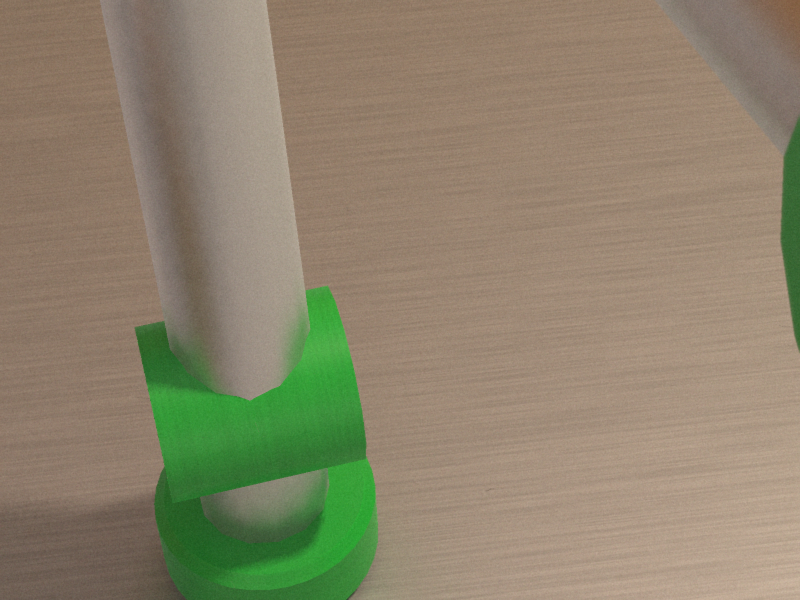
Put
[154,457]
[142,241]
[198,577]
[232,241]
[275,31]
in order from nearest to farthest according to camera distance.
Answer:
[232,241]
[198,577]
[154,457]
[142,241]
[275,31]

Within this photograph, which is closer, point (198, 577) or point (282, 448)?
point (282, 448)

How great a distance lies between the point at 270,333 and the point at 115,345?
0.195 metres

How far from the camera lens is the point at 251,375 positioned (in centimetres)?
61.1

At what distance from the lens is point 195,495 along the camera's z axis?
63.5 centimetres

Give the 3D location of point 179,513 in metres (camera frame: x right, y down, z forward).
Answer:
(-0.080, 0.077, 0.686)

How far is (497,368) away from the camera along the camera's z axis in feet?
2.524

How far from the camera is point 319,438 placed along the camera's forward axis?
24.70 inches

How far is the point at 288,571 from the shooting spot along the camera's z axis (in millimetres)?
669

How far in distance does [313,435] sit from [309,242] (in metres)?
0.203

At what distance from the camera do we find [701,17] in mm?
261

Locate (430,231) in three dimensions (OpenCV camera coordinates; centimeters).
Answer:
(1.3, -3.0, 81.9)

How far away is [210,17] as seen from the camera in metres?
0.525

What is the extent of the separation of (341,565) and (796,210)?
1.453ft

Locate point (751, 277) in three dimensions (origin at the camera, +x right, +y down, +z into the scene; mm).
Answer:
(148, -9, 797)

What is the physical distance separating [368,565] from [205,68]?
9.37 inches

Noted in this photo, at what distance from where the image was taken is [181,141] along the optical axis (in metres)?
0.550

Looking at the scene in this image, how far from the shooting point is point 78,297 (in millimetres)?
801

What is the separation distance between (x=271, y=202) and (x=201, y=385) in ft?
0.246

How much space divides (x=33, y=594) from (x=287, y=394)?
0.154 m

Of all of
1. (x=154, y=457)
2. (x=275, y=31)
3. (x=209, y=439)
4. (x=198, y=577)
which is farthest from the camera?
(x=275, y=31)

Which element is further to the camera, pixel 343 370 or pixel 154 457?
pixel 154 457

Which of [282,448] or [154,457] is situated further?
[154,457]
